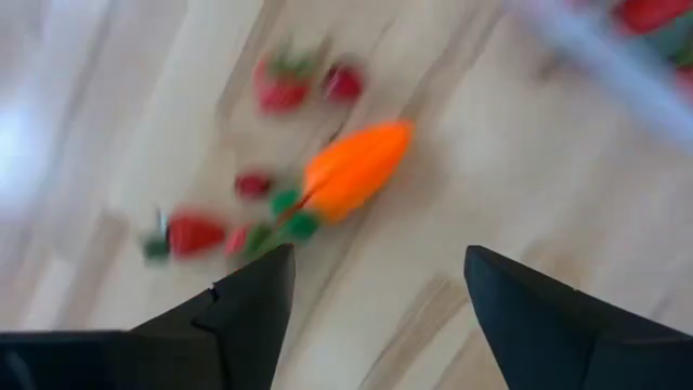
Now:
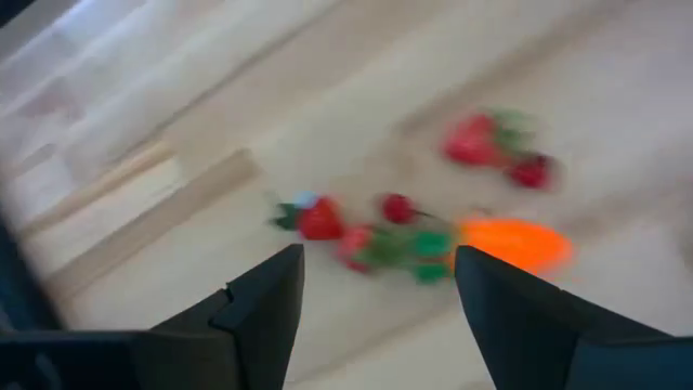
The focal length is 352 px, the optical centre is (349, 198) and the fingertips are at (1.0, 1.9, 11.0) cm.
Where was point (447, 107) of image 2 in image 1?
[246, 68]
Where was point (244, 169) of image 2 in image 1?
[116, 229]
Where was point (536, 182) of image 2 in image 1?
[357, 88]
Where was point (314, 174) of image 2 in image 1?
[169, 193]
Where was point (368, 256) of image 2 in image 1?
[249, 241]
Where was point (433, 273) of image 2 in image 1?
[304, 224]
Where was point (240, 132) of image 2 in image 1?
[94, 197]
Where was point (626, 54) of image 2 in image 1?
out of view
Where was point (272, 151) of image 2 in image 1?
[127, 196]
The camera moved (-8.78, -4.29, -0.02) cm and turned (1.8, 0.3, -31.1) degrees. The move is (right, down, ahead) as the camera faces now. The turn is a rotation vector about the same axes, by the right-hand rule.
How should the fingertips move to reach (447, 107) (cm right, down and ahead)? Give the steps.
In image 1: (246, 68)
Lens distortion: small
Without the rotation = (246, 68) rotated by (-1.8, -0.3, 31.1) degrees = (324, 45)
Shift in x = 324 - 447 = -123 px
Pixels from centre = 324 - 349 = -25 px
Depth = (focal length · move right - pixels from centre · move ahead) / shift = (352 · (-8.78) - (-25) · (-0.02)) / (-123) = (-3090.56 - 0.5) / (-123) = -3091.06 / (-123) = 25.1 cm
Right of the camera = (x - centre x) · depth / focal length = (447 - 349) · 25.1 / 352 = 7.0 cm
Down from the camera = (y - centre y) · depth / focal length = (107 - 198) · 25.1 / 352 = -6.5 cm
Offset = (right, down, depth) - fingertips = (7.0, -6.5, 25.1) - (1.0, 1.9, 11.0) = (6.0, -8.4, 14.1) cm
If I closed now, would that point be between the fingertips? no
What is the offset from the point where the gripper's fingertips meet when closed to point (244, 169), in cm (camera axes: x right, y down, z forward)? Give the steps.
In image 1: (116, 229)
Lens distortion: small
Without the rotation = (116, 229) rotated by (-1.8, -0.3, 31.1) degrees = (129, 114)
Shift in x = 129 - 244 = -115 px
Pixels from centre = 129 - 349 = -220 px
Depth = (focal length · move right - pixels from centre · move ahead) / shift = (352 · (-8.78) - (-220) · (-0.02)) / (-115) = (-3090.56 - 4.4) / (-115) = -3094.96 / (-115) = 26.9 cm
Right of the camera = (x - centre x) · depth / focal length = (244 - 349) · 26.9 / 352 = -8.0 cm
Down from the camera = (y - centre y) · depth / focal length = (169 - 198) · 26.9 / 352 = -2.2 cm
Offset = (right, down, depth) - fingertips = (-8.0, -2.2, 26.9) - (1.0, 1.9, 11.0) = (-9.0, -4.1, 15.9) cm
If I closed now, would that point be between the fingertips? no
